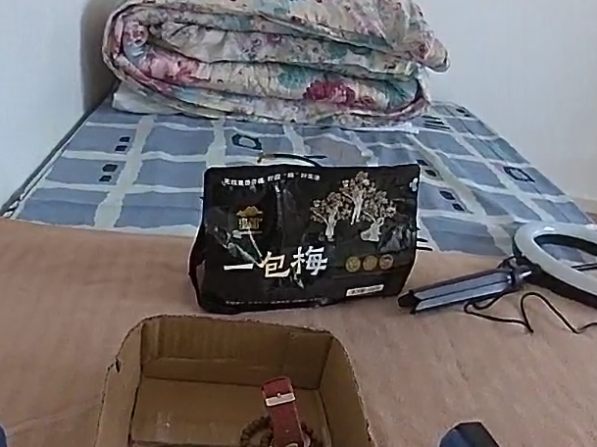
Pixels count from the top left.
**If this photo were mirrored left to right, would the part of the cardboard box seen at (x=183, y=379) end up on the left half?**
no

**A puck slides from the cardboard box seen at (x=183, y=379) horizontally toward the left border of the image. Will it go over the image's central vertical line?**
no

